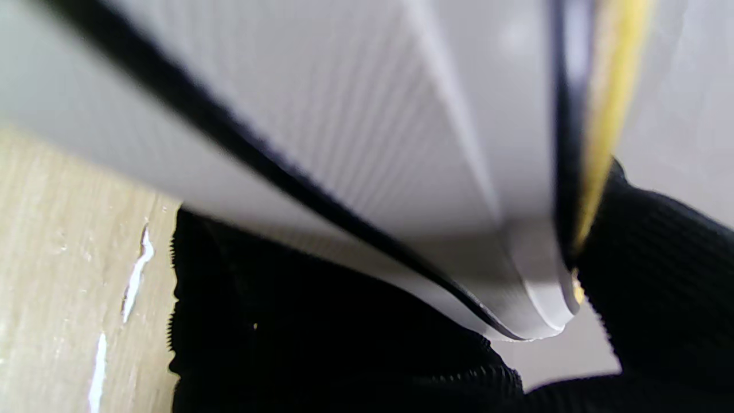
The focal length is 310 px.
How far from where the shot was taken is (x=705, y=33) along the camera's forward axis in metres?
0.44

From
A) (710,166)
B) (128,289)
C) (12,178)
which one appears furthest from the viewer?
(710,166)

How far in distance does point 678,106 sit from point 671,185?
117 millimetres

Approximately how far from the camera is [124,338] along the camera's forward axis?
0.22 metres

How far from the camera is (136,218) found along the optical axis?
22.7 centimetres

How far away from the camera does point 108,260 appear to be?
0.690 feet

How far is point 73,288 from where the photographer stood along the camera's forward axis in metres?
0.19

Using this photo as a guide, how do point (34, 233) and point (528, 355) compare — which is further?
point (528, 355)

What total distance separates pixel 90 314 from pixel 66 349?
21 mm

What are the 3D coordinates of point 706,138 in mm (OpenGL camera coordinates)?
(472, 93, -436)

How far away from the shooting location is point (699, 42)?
1.452 feet

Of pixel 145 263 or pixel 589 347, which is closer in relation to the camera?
pixel 145 263

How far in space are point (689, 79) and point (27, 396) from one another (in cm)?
76.5

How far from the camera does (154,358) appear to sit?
25.1cm

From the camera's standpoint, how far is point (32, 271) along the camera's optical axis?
0.558ft

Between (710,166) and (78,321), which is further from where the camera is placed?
(710,166)

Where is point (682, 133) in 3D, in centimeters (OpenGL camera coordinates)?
(44.7, 10.1, -44.7)

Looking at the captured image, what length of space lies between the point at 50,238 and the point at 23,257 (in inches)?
0.58

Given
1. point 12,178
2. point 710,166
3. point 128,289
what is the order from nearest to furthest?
point 12,178 < point 128,289 < point 710,166

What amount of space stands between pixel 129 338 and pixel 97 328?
1.11 inches

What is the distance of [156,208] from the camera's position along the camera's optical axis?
24.3cm

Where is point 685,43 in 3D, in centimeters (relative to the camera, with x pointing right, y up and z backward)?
(45.7, 23.6, -44.9)

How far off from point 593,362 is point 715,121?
1.258ft
